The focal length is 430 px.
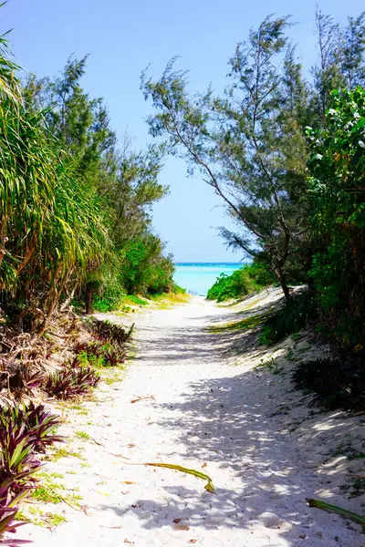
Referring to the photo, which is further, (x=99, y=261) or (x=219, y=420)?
(x=99, y=261)

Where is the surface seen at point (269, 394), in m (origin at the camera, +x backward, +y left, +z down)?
(-7.51, -1.53, 2.12)

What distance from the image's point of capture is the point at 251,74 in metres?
12.2

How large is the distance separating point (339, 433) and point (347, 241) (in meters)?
2.54

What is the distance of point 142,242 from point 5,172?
19527 millimetres

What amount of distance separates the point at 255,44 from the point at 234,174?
3.63 m

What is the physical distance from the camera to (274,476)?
432 centimetres

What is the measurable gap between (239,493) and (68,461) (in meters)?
1.65

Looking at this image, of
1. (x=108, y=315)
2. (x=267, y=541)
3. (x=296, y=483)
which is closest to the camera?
(x=267, y=541)

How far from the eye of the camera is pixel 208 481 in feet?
13.5

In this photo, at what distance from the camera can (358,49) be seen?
1234 centimetres

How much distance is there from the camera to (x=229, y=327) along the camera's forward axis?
1698 cm

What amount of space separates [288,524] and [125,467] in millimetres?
1784

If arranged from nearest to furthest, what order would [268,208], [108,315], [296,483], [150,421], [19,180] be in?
[296,483] < [19,180] < [150,421] < [268,208] < [108,315]

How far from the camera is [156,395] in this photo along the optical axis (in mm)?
7621

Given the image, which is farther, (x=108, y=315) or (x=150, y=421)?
(x=108, y=315)

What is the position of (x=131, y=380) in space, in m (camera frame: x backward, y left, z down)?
(-8.55, 1.01, 2.14)

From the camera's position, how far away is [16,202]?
506cm

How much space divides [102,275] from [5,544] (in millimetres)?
9330

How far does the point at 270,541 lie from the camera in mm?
3070

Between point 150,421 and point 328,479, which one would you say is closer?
point 328,479

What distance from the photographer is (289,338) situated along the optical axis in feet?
33.2

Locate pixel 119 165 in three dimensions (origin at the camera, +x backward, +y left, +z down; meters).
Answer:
(-15.00, 2.19, -3.79)
